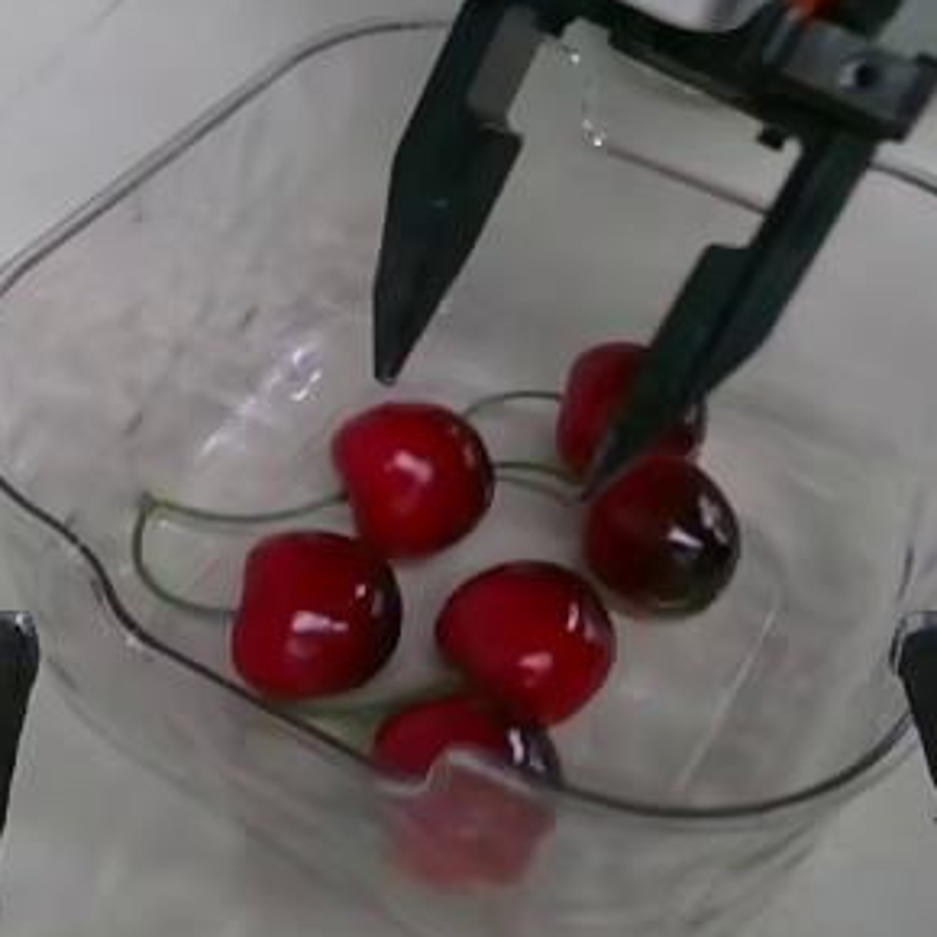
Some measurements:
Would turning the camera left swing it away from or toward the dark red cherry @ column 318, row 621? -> toward
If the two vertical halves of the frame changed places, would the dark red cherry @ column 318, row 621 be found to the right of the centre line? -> yes
